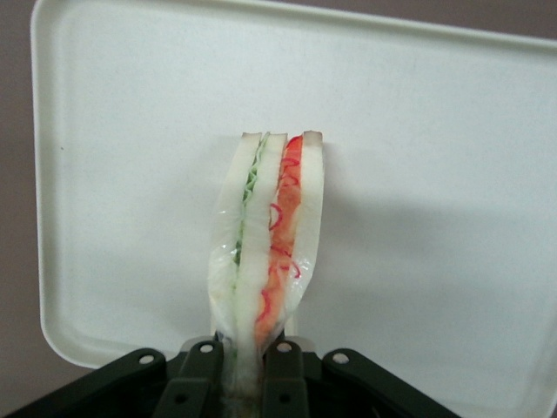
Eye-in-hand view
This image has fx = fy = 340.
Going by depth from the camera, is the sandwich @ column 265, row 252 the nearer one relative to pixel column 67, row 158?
Yep.
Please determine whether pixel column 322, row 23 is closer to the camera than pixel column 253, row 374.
Nope.
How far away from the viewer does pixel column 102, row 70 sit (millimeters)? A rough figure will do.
217
